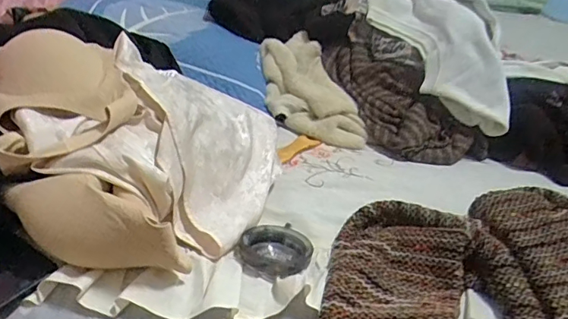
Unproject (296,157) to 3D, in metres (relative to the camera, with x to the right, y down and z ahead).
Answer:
(0.019, -0.003, 0.742)

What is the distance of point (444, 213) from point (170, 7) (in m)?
0.71

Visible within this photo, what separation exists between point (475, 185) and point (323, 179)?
261mm

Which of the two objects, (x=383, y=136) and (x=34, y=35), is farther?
(x=383, y=136)

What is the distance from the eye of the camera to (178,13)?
96.9 centimetres

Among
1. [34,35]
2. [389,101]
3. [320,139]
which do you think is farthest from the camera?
[389,101]

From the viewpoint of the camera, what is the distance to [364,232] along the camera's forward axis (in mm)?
542

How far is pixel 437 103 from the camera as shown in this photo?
85.6 cm

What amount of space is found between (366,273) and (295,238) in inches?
3.47

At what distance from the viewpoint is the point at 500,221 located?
0.55 meters

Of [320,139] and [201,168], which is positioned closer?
[201,168]

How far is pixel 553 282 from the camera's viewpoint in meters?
0.50

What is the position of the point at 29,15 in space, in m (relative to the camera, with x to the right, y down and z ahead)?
(-0.411, -0.233, 0.793)

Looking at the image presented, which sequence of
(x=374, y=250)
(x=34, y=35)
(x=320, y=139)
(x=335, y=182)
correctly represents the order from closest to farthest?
(x=374, y=250) → (x=34, y=35) → (x=335, y=182) → (x=320, y=139)

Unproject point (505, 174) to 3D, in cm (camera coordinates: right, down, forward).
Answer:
(36.7, 2.5, 81.2)

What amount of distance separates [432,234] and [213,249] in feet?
0.74

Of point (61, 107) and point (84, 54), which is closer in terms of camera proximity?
point (61, 107)

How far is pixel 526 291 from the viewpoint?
489 millimetres

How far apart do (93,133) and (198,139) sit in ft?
0.37

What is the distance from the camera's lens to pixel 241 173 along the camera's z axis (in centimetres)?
58.1

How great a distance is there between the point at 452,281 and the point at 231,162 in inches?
10.65

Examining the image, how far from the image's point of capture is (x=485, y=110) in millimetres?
846

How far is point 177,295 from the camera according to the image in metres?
0.45
